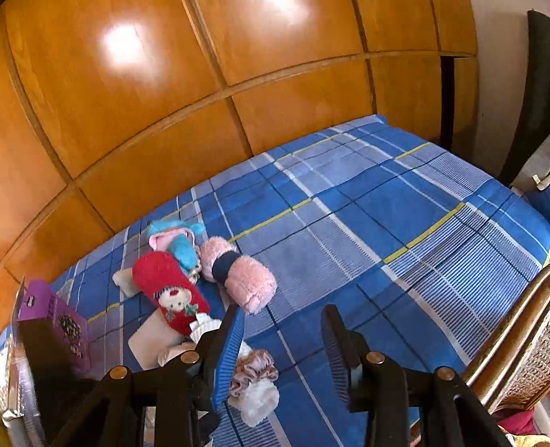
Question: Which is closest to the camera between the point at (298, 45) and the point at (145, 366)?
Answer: The point at (145, 366)

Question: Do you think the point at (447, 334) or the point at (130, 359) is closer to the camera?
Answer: The point at (447, 334)

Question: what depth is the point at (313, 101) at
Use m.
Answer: 0.540 m

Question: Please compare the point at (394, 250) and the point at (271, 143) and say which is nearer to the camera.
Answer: The point at (394, 250)

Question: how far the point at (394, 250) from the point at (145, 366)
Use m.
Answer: 0.318 m

